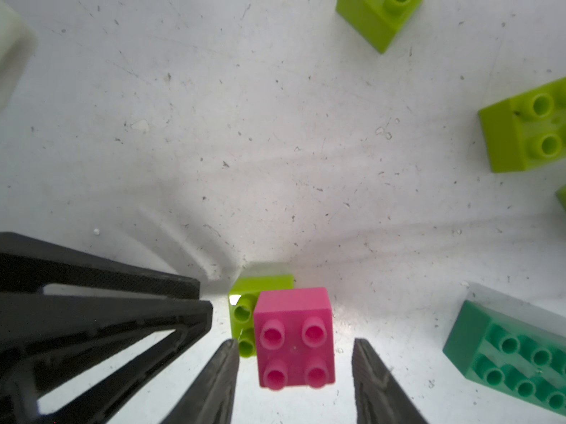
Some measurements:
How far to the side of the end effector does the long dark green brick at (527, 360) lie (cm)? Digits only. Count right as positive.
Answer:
10.6
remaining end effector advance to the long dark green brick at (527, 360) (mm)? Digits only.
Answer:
10
